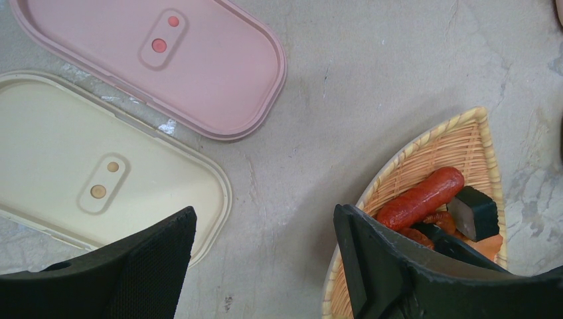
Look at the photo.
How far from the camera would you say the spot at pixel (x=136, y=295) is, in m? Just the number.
0.082
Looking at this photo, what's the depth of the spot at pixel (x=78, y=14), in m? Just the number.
0.196
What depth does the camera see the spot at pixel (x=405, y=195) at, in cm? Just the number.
25.7
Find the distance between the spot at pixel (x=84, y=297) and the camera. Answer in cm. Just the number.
6.0
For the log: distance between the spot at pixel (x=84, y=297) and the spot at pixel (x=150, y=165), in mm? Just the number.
174
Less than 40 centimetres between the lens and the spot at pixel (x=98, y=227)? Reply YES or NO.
YES
